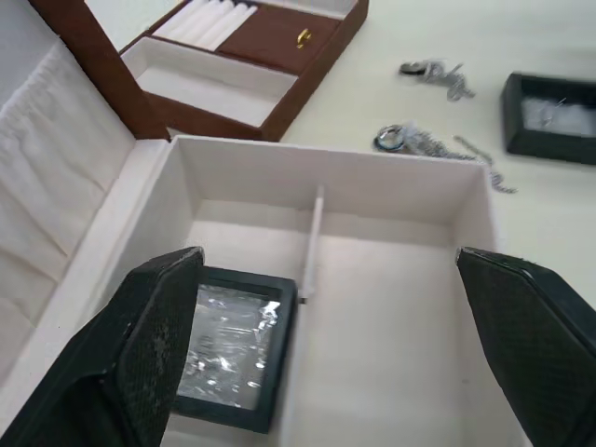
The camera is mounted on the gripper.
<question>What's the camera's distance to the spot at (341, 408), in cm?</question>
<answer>About 16.5cm</answer>
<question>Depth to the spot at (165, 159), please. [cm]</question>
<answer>About 18.6cm</answer>
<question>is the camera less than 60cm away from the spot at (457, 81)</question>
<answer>Yes</answer>
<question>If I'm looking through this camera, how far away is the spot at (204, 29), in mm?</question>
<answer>About 315mm</answer>
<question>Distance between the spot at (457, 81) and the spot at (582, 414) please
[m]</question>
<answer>About 0.294m</answer>
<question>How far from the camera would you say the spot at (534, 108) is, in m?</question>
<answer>About 0.279m</answer>
